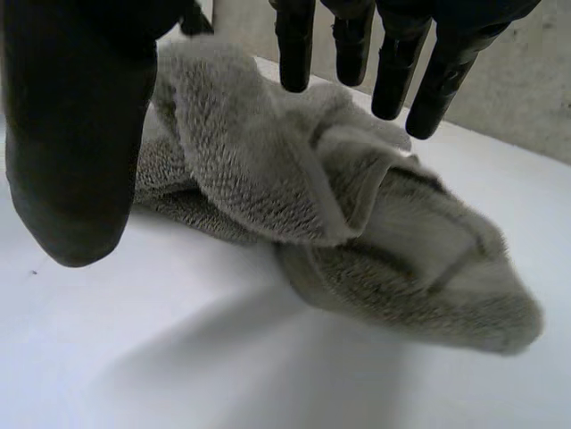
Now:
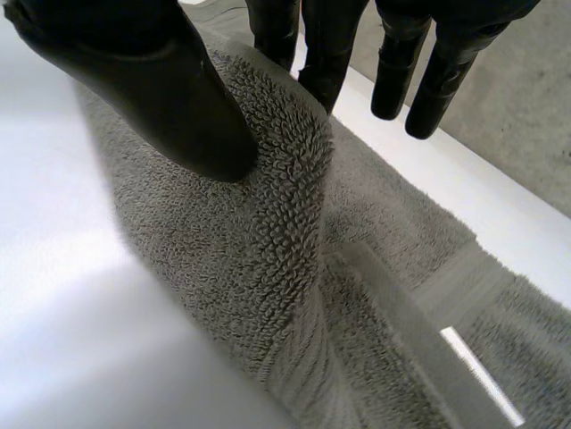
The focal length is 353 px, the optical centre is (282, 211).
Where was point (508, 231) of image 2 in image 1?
[529, 206]
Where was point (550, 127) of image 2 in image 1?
[540, 83]
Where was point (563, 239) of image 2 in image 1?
out of view
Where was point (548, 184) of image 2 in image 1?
[555, 141]
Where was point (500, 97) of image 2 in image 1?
[479, 66]
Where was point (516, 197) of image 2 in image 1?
[525, 164]
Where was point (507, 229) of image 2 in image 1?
[527, 203]
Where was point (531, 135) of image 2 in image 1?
[522, 96]
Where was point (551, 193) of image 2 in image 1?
[561, 150]
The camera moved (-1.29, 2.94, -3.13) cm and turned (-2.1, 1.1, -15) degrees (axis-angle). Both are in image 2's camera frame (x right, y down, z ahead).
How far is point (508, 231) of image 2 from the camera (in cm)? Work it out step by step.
In image 1: (529, 206)
Lens distortion: small
With the camera's turn undone = (529, 206) rotated by (2.1, -1.1, 15) degrees = (513, 256)
Parallax in y = 256 - 231 = 25 px
Pixels from centre = 256 - 211 = 45 px
Depth = (focal length · move down - pixels from centre · move ahead) / parallax = (353 · 2.94 - 45 · (-3.13)) / 25 = (1037.82 - (-140.85)) / 25 = 1178.67 / 25 = 47.1 cm
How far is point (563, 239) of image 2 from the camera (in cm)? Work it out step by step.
In image 1: out of view, so can't triangulate
Depth ≈ 49.9 cm
